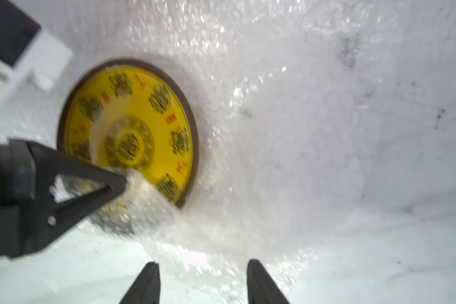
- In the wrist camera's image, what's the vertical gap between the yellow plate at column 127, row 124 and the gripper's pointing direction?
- up 2.3 centimetres
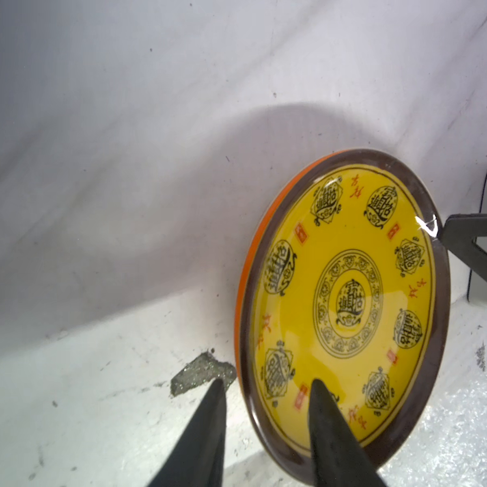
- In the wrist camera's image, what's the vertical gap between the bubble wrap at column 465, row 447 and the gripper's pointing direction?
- down 17.5 centimetres
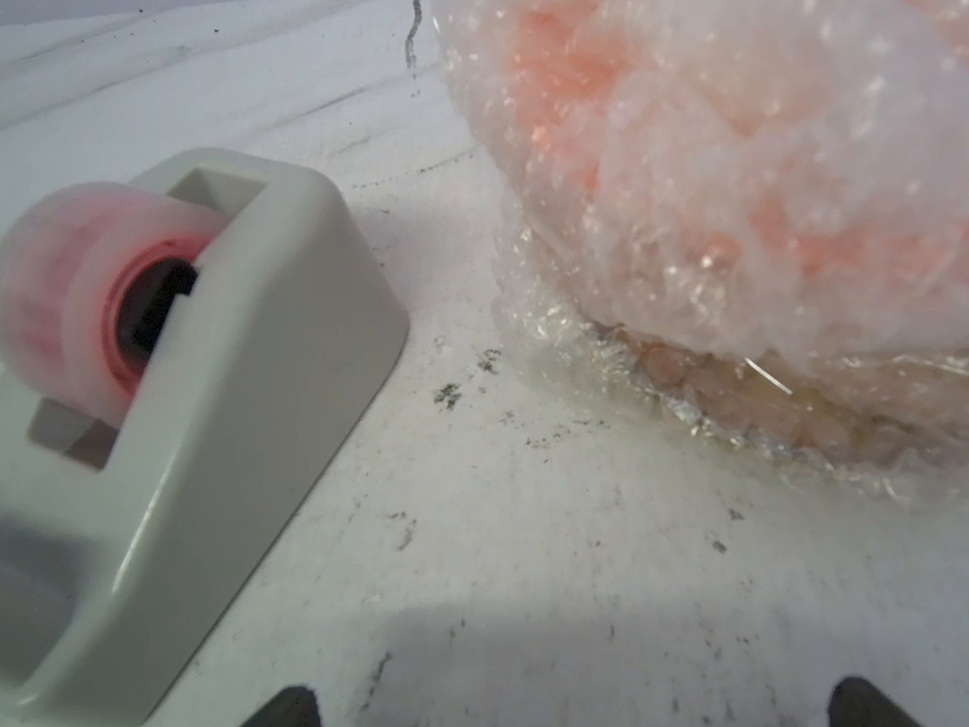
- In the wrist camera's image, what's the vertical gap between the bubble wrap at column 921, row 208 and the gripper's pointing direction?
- up 7.7 centimetres
